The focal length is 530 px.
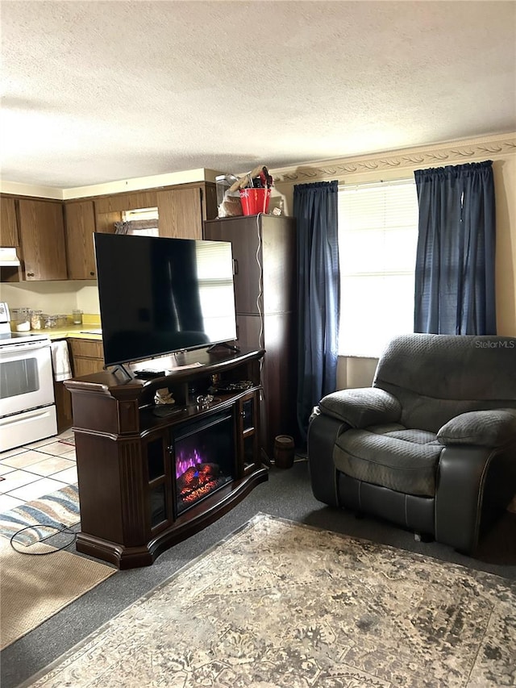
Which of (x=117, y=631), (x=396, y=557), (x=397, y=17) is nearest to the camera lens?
(x=397, y=17)

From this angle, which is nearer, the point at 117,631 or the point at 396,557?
the point at 117,631

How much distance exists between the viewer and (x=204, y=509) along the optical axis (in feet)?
10.3

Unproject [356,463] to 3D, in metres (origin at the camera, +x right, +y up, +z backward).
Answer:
(0.56, -0.68, -3.02)

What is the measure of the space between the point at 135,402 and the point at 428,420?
187cm

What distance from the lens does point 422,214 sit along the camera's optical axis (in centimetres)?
371

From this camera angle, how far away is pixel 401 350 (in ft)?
12.0

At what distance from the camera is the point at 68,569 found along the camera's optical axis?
8.76 ft

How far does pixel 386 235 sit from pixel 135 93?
221 centimetres

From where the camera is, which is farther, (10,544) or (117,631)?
(10,544)

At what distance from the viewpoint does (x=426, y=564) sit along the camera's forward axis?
263 centimetres

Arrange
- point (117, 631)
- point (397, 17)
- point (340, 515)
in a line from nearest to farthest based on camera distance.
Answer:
point (397, 17) → point (117, 631) → point (340, 515)

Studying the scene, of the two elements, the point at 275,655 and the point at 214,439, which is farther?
the point at 214,439

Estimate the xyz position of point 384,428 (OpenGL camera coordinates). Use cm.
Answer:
(79, -53, -331)

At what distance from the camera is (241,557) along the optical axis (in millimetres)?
2729

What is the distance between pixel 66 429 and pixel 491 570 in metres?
3.87

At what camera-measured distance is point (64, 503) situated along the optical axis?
344 cm

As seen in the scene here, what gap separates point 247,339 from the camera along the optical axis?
4.01 metres

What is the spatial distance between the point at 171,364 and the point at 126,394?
1.94ft

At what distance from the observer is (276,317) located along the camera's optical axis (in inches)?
160

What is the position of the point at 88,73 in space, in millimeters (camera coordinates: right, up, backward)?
(-722, 1149, -2250)

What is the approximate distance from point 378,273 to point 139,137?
2005mm

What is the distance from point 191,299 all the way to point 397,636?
2065 millimetres
